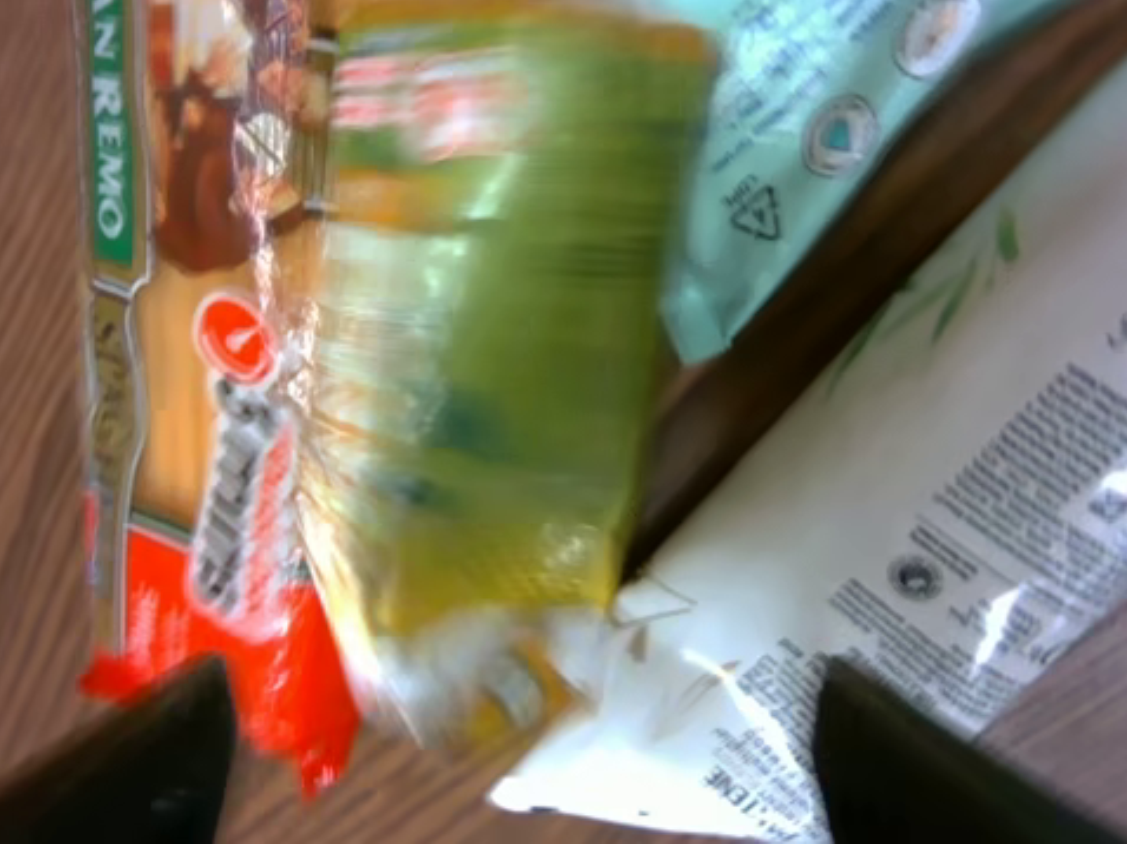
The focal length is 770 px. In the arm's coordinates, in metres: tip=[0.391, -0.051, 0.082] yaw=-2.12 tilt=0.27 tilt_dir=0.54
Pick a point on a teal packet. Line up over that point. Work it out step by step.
Teal packet: pixel (840, 62)
Where the gripper would land: (588, 526)
Gap right in the image ≈ 0.038 m
Gap up in the image ≈ 0.080 m
Image right, in the arm's axes = (cos(yaw), sin(yaw)) = (cos(-2.12), sin(-2.12)) = (-0.522, -0.853)
Image up, in the arm's axes = (-sin(yaw), cos(yaw)) = (0.853, -0.522)
Move = gap right × image right + gap up × image up = 0.038 × (-0.522, -0.853) + 0.080 × (0.853, -0.522) = (0.048, -0.074) m
Target = tip + move = (0.391, -0.051) + (0.048, -0.074) = (0.439, -0.125) m
Length of the move = √(0.048² + (-0.074)²) = 0.088 m
Already lined up (within 0.02 m)? 0.088 ≥ 0.02, so no
